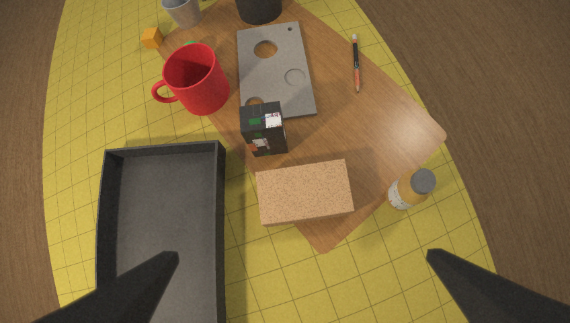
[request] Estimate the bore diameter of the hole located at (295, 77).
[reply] approx. 3.7 centimetres
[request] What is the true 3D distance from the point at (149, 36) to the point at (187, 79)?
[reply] approx. 15.5 centimetres
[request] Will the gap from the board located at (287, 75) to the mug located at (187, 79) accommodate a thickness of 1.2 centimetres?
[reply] yep
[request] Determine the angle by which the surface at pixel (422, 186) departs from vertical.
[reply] approx. 90 degrees
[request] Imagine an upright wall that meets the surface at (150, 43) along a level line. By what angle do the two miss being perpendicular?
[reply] approx. 90 degrees
